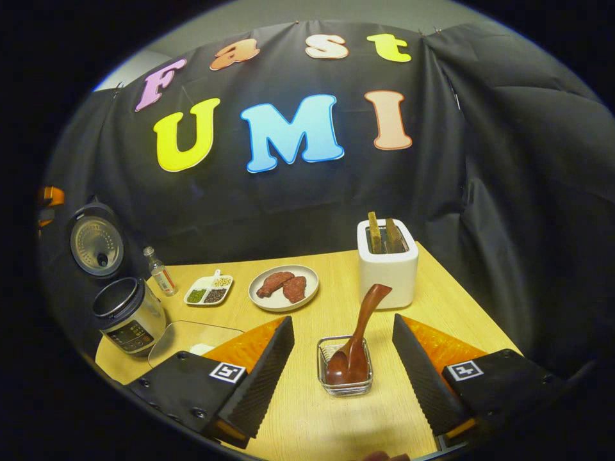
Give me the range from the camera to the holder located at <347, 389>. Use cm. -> 19.4 centimetres
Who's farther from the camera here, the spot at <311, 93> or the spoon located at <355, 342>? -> the spot at <311, 93>
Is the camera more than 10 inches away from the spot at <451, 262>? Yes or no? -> yes
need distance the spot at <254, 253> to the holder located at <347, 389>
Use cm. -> 69.2 centimetres
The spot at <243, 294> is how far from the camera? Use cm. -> 56.0 centimetres
